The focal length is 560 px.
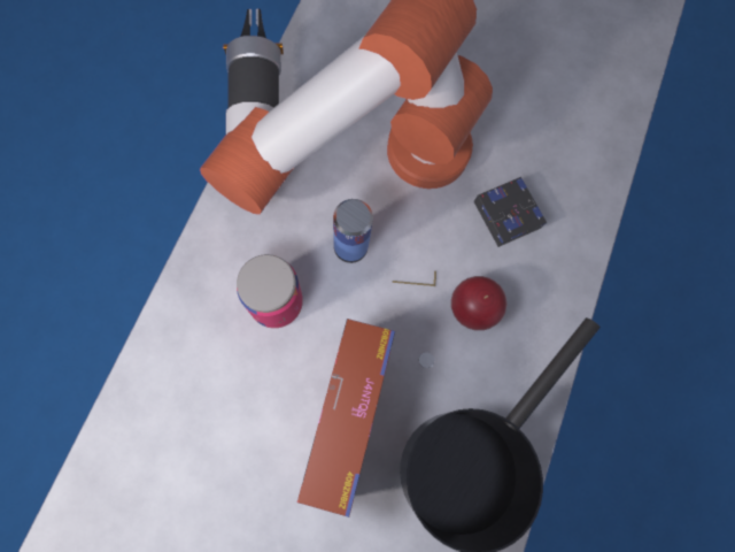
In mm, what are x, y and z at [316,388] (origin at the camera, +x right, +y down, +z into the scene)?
(-74, 162, 802)

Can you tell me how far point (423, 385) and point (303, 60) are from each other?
0.57m

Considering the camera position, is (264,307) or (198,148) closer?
(264,307)

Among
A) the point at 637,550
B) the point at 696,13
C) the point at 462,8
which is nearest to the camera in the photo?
the point at 462,8

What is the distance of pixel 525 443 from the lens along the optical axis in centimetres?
71.8

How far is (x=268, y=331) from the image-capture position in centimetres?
81.9

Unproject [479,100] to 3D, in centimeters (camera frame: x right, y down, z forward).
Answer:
(15.1, -23.8, 76.1)

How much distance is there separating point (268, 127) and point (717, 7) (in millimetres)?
1985

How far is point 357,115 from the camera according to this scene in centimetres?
71.3

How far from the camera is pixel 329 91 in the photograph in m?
0.69

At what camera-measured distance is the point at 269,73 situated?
2.563 ft

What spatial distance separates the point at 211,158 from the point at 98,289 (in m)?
1.07

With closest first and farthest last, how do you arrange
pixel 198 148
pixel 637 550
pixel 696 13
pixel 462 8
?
pixel 462 8
pixel 637 550
pixel 198 148
pixel 696 13

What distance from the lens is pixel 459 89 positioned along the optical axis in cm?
73.0

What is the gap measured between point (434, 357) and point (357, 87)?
1.288 feet

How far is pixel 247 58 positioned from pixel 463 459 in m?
0.64

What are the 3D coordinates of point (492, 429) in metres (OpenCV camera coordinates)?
(0.176, 0.218, 0.797)

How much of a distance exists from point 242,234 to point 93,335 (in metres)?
0.96

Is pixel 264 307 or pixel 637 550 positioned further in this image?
pixel 637 550

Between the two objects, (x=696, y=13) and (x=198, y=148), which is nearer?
(x=198, y=148)

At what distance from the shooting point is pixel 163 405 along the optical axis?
0.78m

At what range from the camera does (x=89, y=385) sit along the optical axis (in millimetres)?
1540

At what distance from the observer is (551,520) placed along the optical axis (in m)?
1.52
